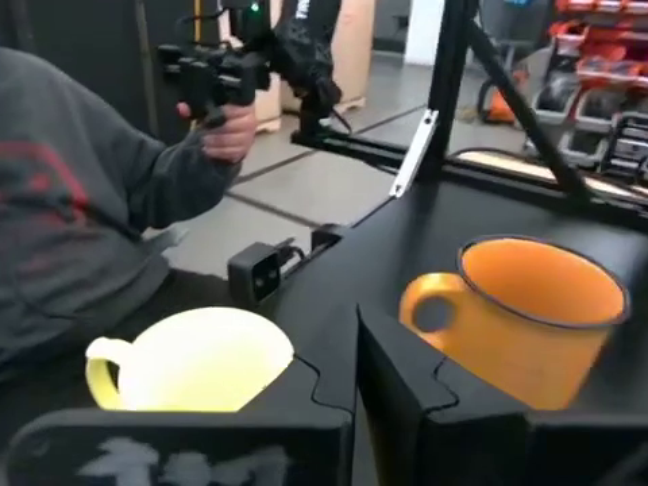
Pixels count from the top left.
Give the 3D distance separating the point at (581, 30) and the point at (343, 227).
Estimated: 1957 millimetres.

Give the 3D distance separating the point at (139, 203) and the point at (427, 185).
Estimated: 483 millimetres.

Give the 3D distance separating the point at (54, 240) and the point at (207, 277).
Estimated: 277 millimetres.

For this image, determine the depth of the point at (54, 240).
559 millimetres.

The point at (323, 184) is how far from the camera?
The camera is 2750 millimetres from the point at (323, 184).

